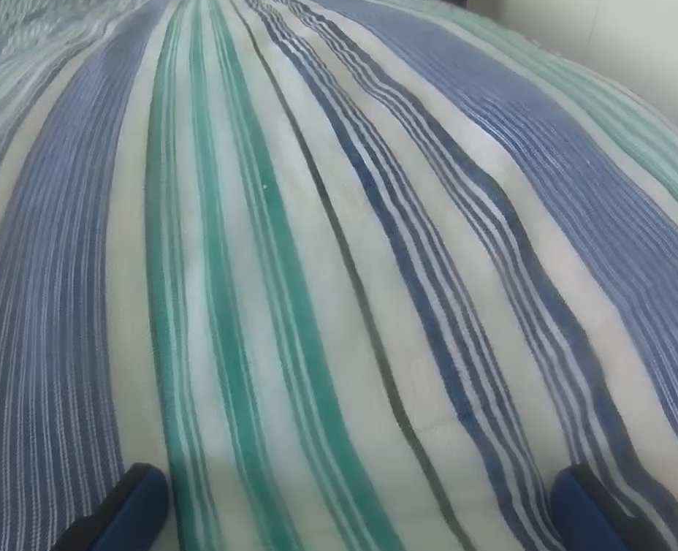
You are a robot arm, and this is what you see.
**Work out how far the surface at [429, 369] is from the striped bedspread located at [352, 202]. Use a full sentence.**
The striped bedspread located at [352, 202] lies at a distance from the surface at [429, 369] of about 0.065 m.

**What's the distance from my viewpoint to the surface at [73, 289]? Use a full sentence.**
The distance from the camera to the surface at [73, 289] is 0.123 m.

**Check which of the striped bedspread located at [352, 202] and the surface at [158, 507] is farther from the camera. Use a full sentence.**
Of the striped bedspread located at [352, 202] and the surface at [158, 507], the more remote from the camera is the striped bedspread located at [352, 202].

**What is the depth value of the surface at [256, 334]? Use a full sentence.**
The range from the camera to the surface at [256, 334] is 0.113 m.

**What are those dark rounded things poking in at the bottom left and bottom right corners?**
They look like the tips of the gripper's own fingers.

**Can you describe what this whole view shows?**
A cloth with blue, green and off-white stripes fills nearly the whole view, stretching away from the camera. A bit of pale, plain surface shows at the upper right, and two dark, bluish tips poke in at the bottom corners.

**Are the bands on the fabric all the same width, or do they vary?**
They vary, from a single thin dark line to broad bands made up of many fine lines.

